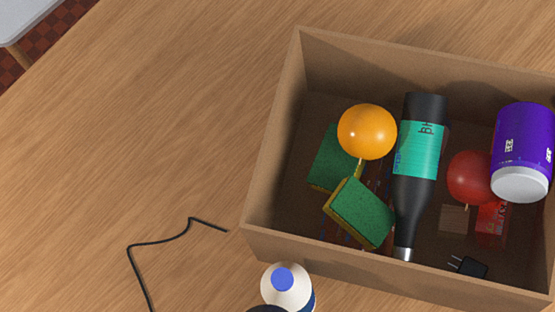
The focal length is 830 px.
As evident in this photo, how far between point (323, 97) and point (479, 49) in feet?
0.872

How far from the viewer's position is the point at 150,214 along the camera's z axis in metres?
1.329

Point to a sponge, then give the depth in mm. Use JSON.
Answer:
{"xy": [360, 212], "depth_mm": 1154}

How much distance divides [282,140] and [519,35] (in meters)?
0.447

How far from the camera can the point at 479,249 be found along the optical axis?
125.9cm

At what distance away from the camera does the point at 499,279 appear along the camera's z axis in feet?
4.075

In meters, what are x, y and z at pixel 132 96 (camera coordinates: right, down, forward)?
(-0.244, -0.101, 1.398)

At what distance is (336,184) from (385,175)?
7.4 cm

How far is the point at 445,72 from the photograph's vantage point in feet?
3.847

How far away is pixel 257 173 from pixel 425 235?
0.321 m

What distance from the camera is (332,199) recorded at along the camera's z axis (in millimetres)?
1151

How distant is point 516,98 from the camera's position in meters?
1.195

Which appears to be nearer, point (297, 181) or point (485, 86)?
point (485, 86)

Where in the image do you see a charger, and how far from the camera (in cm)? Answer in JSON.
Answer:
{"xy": [471, 268], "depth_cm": 122.7}

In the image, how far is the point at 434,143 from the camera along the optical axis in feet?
3.738

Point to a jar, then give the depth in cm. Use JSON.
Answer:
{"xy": [523, 152], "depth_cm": 106.4}

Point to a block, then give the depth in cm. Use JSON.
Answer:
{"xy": [453, 222], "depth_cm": 123.5}

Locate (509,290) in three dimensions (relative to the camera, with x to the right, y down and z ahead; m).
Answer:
(0.284, 0.165, 1.023)

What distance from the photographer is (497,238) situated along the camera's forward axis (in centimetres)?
118.0

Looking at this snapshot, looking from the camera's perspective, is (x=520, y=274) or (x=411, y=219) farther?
(x=520, y=274)
